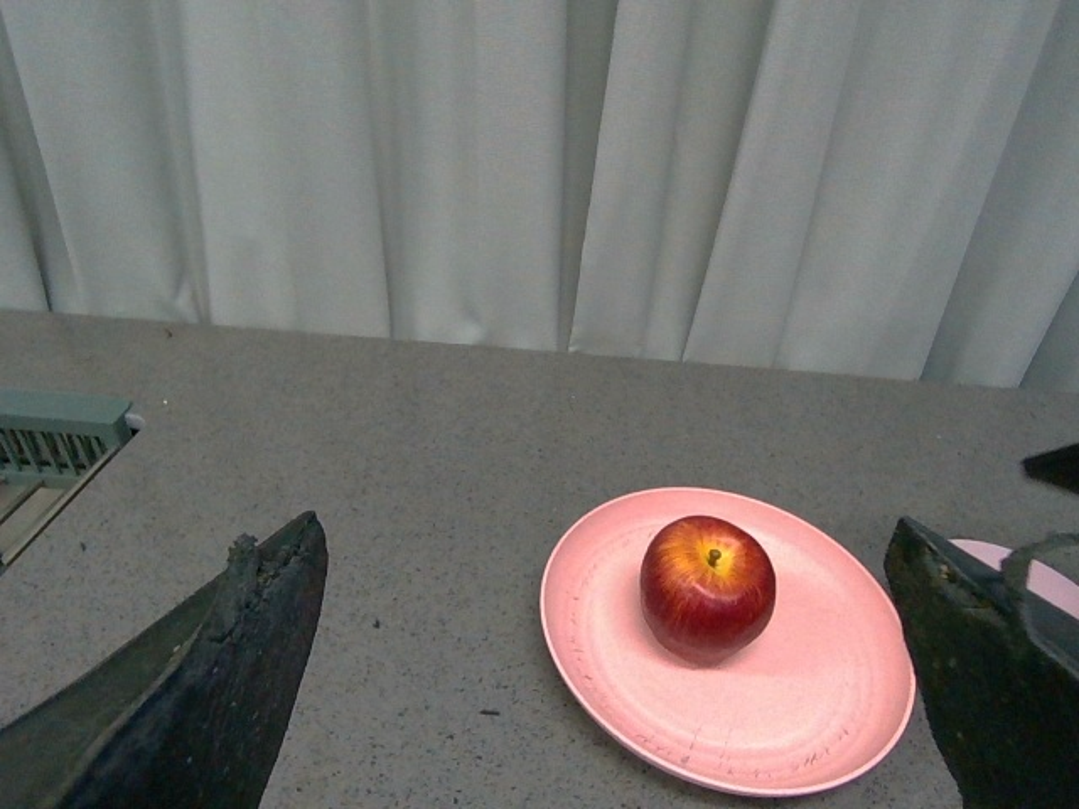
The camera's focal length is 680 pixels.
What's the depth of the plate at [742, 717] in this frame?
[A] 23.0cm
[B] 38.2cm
B
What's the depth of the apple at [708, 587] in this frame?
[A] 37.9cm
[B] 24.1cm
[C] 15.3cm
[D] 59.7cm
A
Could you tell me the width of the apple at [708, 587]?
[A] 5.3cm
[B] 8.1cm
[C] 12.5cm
B
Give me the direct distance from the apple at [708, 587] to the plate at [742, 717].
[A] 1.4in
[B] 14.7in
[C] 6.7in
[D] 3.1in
D
